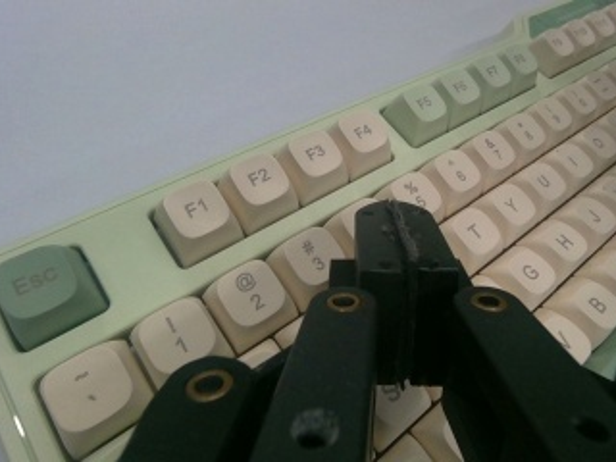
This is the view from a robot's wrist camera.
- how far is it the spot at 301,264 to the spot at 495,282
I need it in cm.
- 5.6 cm
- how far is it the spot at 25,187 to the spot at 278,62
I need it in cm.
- 12.0 cm
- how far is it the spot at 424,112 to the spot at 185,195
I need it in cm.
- 8.3 cm
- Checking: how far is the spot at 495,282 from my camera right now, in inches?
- 4.5 in
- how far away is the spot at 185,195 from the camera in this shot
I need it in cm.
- 11.1 cm
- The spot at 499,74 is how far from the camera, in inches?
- 6.1 in
